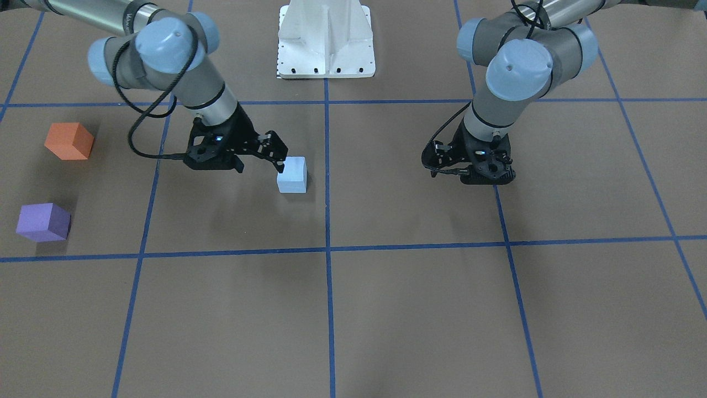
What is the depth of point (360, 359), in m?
0.747
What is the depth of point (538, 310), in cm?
80.2
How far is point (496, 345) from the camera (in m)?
0.763
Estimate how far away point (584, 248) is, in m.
0.866
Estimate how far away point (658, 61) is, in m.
1.124
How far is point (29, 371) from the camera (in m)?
0.708
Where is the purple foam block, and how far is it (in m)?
(37, 223), 0.764 m
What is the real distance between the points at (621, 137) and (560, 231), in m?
0.343
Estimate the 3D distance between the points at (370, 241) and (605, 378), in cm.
53.5
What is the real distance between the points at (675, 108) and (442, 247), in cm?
81.0
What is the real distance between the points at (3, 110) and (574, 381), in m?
1.426
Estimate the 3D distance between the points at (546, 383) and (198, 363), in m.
0.675
